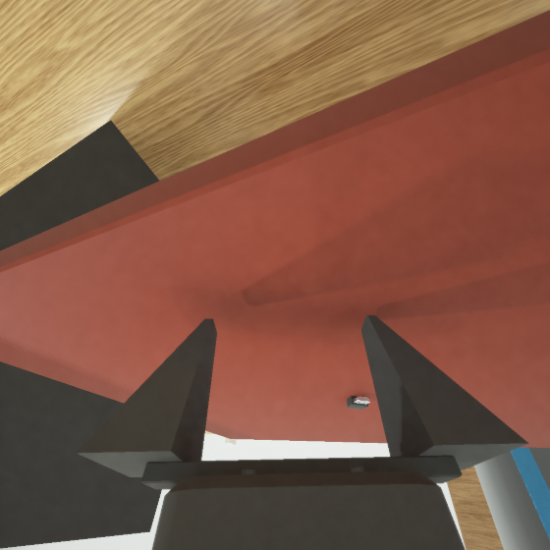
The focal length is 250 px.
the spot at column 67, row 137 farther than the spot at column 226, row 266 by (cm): 59.0
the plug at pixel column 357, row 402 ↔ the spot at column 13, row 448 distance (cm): 51.5
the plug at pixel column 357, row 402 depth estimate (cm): 25.2
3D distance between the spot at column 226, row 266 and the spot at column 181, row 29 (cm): 67.2
